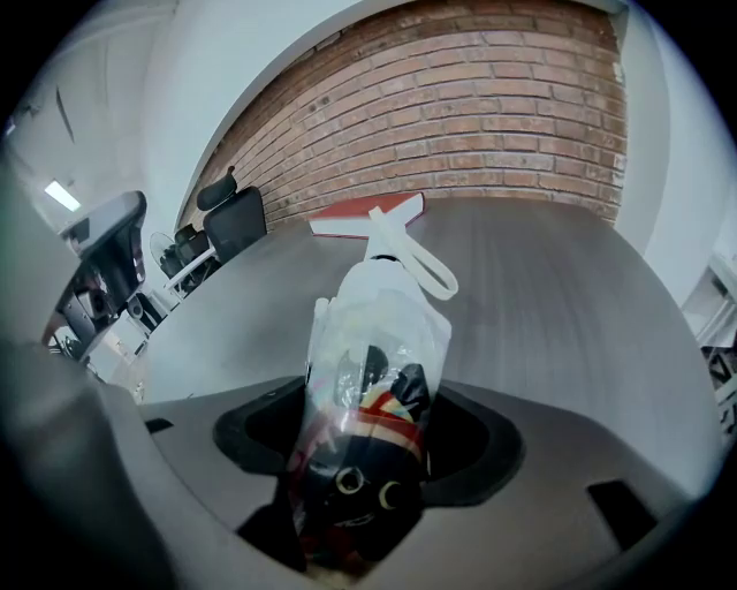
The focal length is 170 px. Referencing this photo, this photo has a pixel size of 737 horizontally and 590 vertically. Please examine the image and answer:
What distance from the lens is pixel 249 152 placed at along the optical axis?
2.529ft

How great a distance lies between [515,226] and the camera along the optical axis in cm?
25.3

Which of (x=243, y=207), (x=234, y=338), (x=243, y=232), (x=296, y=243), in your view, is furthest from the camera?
(x=243, y=232)

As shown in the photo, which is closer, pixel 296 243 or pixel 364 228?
pixel 364 228

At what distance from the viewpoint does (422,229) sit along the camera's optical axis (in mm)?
332

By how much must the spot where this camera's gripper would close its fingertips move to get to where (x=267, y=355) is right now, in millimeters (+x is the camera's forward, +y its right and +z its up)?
(88, -114, -24)

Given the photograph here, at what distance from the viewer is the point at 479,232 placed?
26.8 centimetres

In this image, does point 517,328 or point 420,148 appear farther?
point 420,148

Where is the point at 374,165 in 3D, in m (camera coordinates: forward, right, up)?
(0.603, 0.041, 0.515)

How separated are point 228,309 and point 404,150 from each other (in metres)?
0.733

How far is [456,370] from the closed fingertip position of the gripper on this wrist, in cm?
8.4

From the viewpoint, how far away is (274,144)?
0.686m

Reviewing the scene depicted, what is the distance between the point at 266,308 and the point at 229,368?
11.3cm

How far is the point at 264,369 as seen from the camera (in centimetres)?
17.9

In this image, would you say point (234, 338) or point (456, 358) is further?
point (234, 338)

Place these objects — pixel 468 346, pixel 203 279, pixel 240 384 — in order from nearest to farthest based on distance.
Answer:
1. pixel 468 346
2. pixel 240 384
3. pixel 203 279

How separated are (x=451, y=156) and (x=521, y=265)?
52.5 centimetres

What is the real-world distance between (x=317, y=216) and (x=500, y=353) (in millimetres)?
497

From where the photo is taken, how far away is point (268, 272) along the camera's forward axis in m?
0.387

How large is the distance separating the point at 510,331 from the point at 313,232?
1.655ft

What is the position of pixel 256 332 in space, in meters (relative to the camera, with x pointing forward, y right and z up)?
(0.233, -0.162, -0.058)

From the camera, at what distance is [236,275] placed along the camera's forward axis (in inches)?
17.80

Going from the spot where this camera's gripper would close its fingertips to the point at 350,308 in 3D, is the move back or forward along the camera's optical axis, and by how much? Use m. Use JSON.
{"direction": "back", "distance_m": 0.040}

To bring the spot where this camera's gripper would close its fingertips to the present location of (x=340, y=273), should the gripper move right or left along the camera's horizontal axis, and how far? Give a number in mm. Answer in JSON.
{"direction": "left", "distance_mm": 34}

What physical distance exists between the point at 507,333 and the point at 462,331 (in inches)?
1.65

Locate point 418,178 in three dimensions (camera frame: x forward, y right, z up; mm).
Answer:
(568, 203, 436)

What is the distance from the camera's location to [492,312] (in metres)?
0.150
